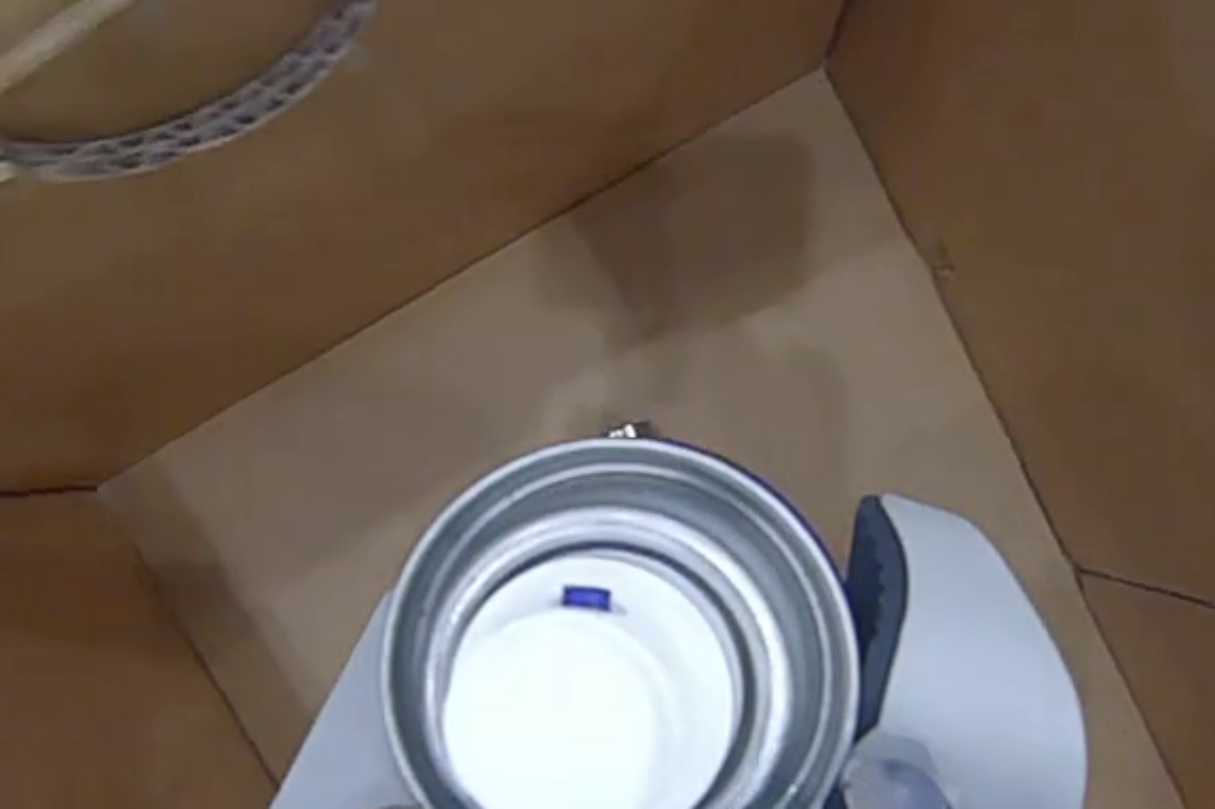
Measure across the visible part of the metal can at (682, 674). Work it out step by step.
Physical span ≈ 4.4 cm
Opposite edges: (383, 674), (856, 674)
Span in the image = 856 − 383 = 473 px
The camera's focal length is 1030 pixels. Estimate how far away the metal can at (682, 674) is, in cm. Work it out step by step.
Depth = focal length × physical span / span in the image = 1030 × 4.4 / 473 = 9.6 cm
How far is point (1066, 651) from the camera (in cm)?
27.8
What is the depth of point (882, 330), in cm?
26.7
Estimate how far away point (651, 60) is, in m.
0.19
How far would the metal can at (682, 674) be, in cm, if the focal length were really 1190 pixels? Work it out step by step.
Depth = focal length × physical span / span in the image = 1190 × 4.4 / 473 = 11.1 cm
